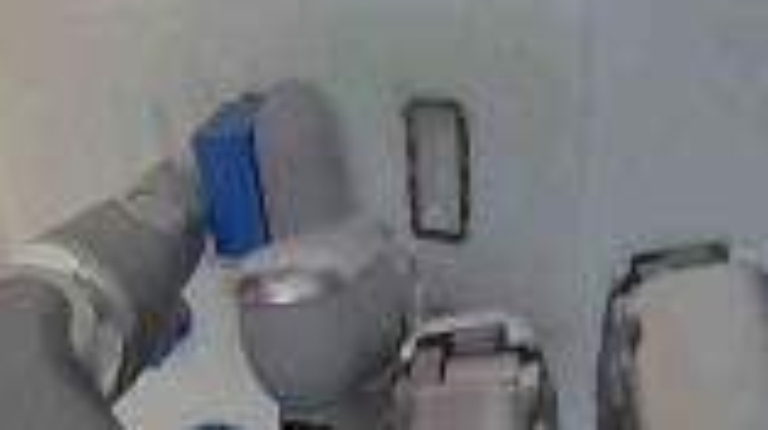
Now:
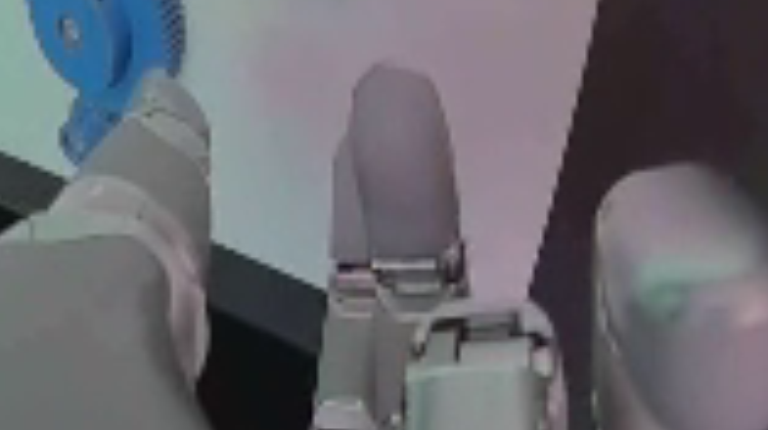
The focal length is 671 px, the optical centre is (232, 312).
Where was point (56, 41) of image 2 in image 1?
out of view
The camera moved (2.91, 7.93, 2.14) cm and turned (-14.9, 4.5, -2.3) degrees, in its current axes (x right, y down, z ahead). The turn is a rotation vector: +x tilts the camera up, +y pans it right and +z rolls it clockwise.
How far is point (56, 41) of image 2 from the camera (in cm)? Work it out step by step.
In image 1: out of view, so can't triangulate
Depth ≈ 20.8 cm
